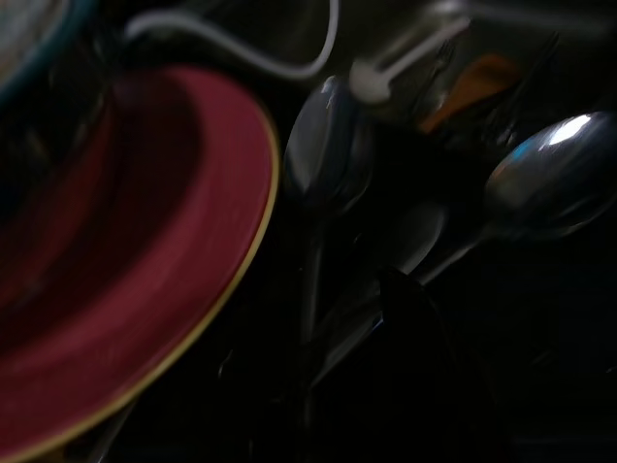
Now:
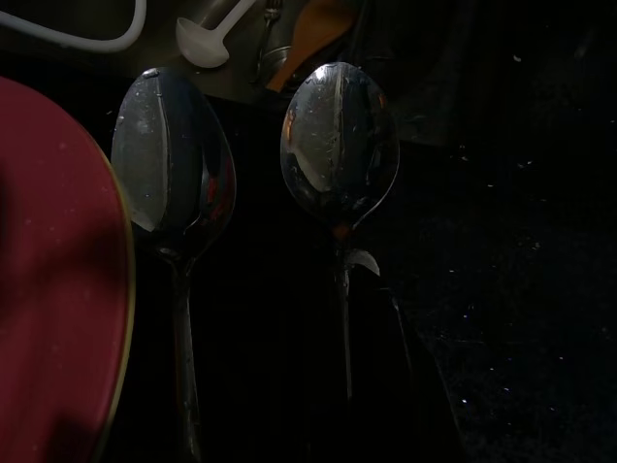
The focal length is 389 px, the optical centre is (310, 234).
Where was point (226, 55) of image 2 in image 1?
[387, 95]
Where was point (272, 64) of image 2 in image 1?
[427, 108]
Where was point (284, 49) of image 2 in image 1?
[443, 97]
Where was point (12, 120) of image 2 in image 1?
[232, 97]
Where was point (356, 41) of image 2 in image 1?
[516, 99]
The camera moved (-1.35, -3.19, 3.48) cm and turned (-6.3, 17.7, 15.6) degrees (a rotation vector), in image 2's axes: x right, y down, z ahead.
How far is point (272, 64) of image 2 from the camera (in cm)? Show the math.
Match in image 1: (427, 108)
Lens distortion: small
Corrected for the turn = (427, 108) rotated by (6.3, -17.7, -15.6) degrees = (263, 52)
Parallax in y = 52 − 64 = -12 px
Pixels from centre = 52 − 234 = -182 px
Depth = (focal length × move down − pixels from centre × move ahead) / parallax = (389 × (-3.19) − (-182) × 3.48) / (-12) = (-1240.91 − (-633.36)) / (-12) = -607.55 / (-12) = 50.6 cm
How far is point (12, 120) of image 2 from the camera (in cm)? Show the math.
Match in image 1: (232, 97)
Lens distortion: small
Corrected for the turn = (232, 97) rotated by (6.3, -17.7, -15.6) degrees = (38, 73)
Parallax in y = 73 − 120 = -47 px
Pixels from centre = 73 − 234 = -161 px
Depth = (focal length × move down − pixels from centre × move ahead) / parallax = (389 × (-3.19) − (-161) × 3.48) / (-47) = (-1240.91 − (-560.28)) / (-47) = -680.63 / (-47) = 14.5 cm
